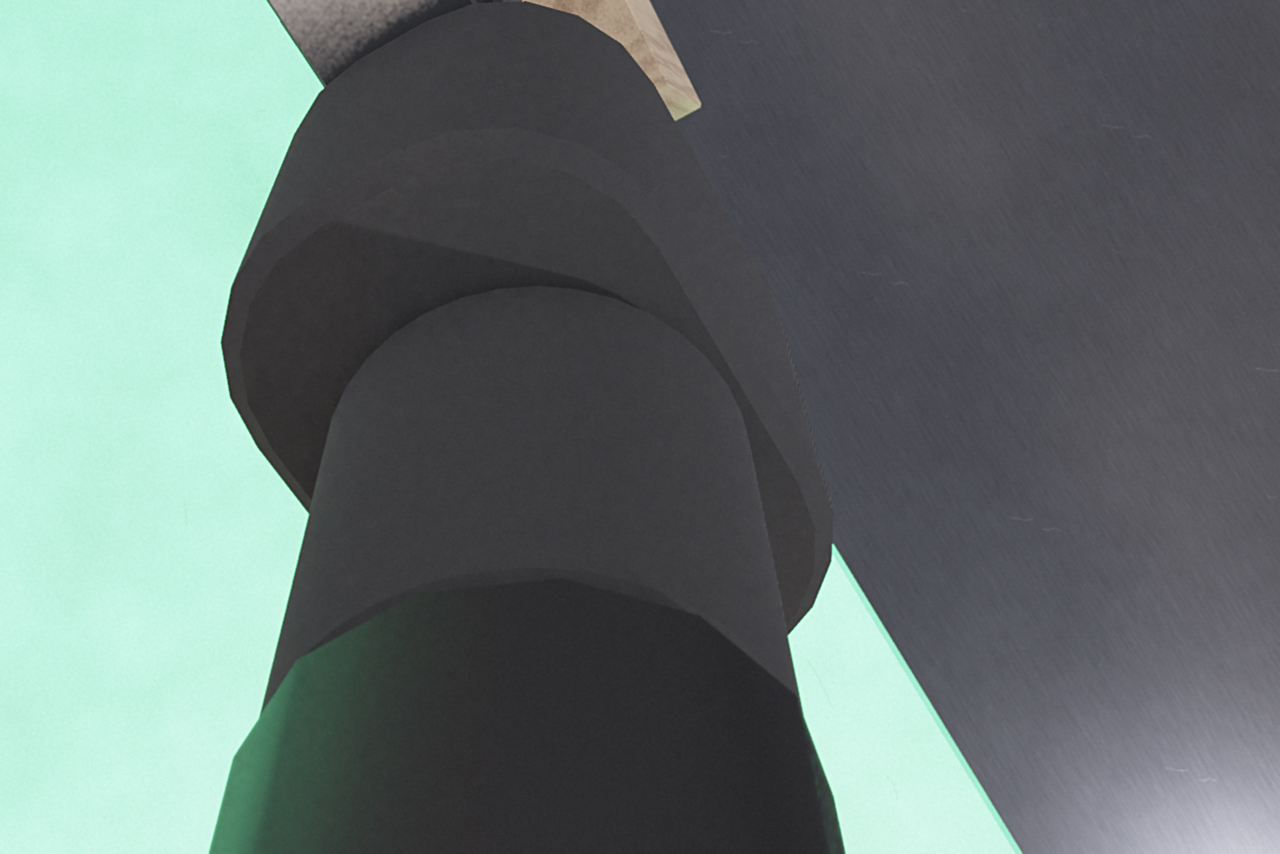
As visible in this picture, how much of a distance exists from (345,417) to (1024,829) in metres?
1.290

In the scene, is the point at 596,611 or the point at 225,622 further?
the point at 225,622

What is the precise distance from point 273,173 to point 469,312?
1.351ft

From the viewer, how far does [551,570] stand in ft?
0.418

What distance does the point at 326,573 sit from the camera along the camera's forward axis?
13.9 cm

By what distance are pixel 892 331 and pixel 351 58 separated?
1.203m

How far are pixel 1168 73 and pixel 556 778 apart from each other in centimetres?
141.1

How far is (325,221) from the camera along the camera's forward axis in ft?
0.562

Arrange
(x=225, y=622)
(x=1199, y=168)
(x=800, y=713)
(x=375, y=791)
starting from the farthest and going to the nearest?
1. (x=1199, y=168)
2. (x=225, y=622)
3. (x=800, y=713)
4. (x=375, y=791)

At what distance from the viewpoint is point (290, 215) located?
17.3 centimetres

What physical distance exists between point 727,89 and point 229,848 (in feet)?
4.368

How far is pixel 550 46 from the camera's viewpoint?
0.648 feet

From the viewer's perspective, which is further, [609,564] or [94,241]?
[94,241]

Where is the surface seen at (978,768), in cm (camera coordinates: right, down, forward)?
(27.5, 27.7, 137.1)

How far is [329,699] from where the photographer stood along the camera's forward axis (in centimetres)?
11.9

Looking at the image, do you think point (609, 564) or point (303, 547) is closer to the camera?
point (609, 564)

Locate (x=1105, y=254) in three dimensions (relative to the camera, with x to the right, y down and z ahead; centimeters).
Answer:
(38.5, -14.3, 139.7)

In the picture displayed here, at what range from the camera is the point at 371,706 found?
11.5 centimetres

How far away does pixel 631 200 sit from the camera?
0.565 feet

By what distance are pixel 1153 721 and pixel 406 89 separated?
129.5 cm

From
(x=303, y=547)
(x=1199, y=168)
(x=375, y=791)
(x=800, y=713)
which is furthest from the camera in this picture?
(x=1199, y=168)

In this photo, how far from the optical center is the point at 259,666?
0.550m

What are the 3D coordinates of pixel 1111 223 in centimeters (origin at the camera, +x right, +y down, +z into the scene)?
(39.0, -16.8, 139.8)
